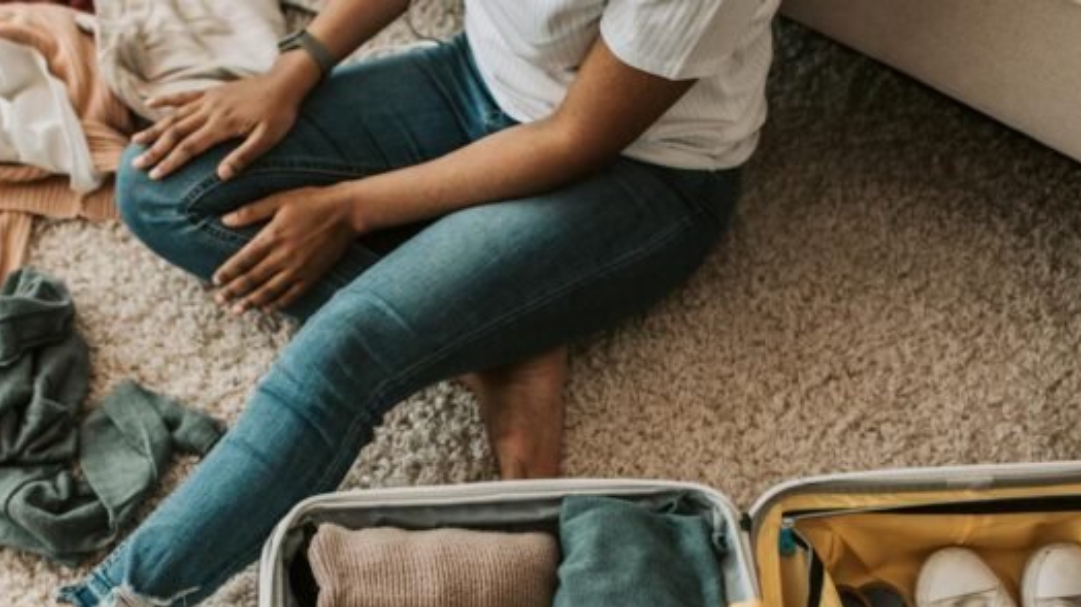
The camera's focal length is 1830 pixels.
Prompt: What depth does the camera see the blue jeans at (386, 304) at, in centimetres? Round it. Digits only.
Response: 157

